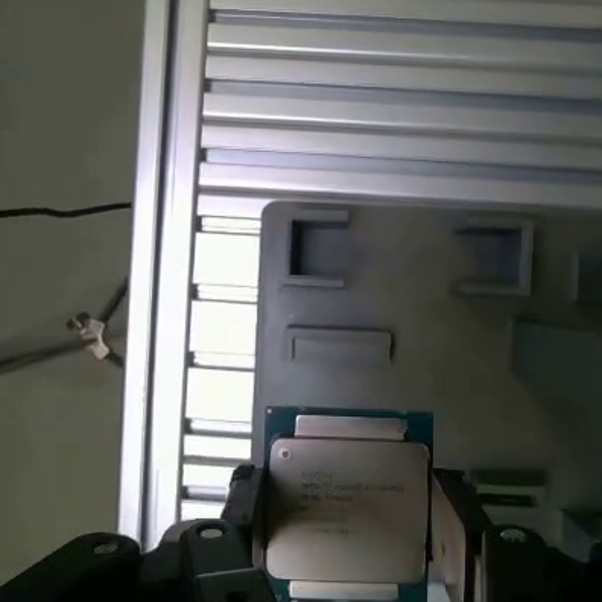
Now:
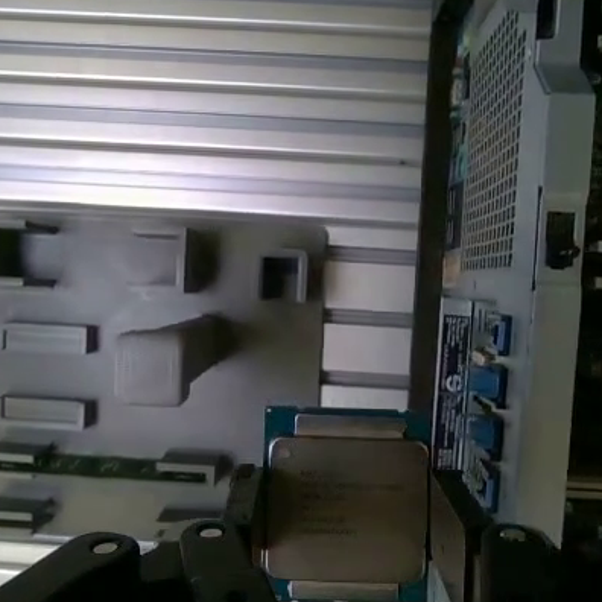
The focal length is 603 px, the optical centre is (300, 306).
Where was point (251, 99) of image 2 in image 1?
[565, 80]
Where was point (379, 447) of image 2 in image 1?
moved
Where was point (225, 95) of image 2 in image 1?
[536, 74]
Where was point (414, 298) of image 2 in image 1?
out of view
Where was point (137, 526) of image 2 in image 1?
hidden
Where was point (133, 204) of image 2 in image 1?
[430, 195]
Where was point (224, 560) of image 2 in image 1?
on the gripper
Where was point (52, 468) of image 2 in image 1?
hidden
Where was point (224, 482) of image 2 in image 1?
[533, 504]
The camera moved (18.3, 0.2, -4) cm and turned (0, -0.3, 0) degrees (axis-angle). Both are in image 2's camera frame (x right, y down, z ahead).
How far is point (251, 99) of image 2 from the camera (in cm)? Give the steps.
Same point in image 1: (565, 80)
Lens distortion: small
Without the rotation = (565, 80) rotated by (0, 0.3, 0) degrees = (569, 79)
Shift in x = 569 - 251 = 318 px
Pixels from centre = 569 - 300 = 269 px
Depth = (focal length * move right - pixels from centre * move ahead) / shift = (603 * 18.3 - 269 * (-4)) / 318 = (11034.9 - (-1076)) / 318 = 12110.9 / 318 = 38.1 cm
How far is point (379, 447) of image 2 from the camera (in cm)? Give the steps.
Same point in image 1: it moved, so can't triangulate
Depth by eye ~ 15.8 cm
